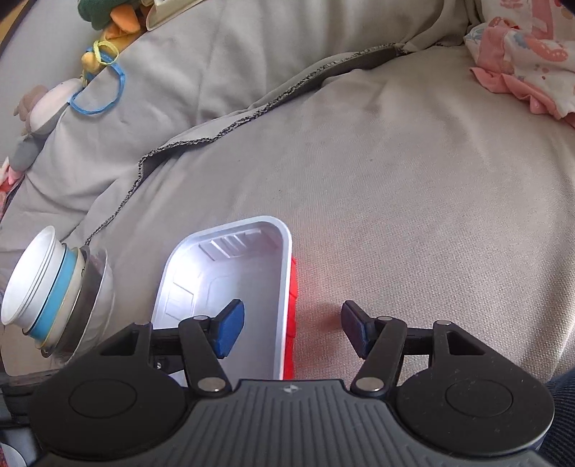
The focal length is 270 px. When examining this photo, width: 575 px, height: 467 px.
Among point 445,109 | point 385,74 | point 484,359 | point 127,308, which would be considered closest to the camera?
point 484,359

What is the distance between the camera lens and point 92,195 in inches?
21.50

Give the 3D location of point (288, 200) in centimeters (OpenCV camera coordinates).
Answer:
(-0.3, -3.9, 24.4)

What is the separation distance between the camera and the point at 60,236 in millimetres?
635

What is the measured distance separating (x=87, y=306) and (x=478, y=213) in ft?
1.248

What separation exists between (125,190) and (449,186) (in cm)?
58.7

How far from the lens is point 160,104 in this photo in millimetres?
450

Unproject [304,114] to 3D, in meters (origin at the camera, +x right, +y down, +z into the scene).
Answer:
(0.019, -0.178, 0.338)

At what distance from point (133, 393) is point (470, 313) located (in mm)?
167

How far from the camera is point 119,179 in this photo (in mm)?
515

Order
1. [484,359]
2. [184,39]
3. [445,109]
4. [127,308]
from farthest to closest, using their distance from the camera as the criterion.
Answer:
1. [184,39]
2. [127,308]
3. [445,109]
4. [484,359]

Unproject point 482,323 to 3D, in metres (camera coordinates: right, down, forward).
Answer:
(0.114, 0.048, 0.124)

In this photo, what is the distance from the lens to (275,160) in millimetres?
296

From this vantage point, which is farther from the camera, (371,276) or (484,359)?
(371,276)

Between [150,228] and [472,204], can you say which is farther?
[150,228]

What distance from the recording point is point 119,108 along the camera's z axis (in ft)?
1.435

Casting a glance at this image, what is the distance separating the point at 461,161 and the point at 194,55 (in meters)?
0.487

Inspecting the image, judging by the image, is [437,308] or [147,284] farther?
[147,284]

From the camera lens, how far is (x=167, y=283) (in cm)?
16.3

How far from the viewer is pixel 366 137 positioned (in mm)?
251

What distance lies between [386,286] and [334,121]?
218mm

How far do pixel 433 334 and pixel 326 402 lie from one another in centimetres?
4.8

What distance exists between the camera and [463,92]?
0.239 m
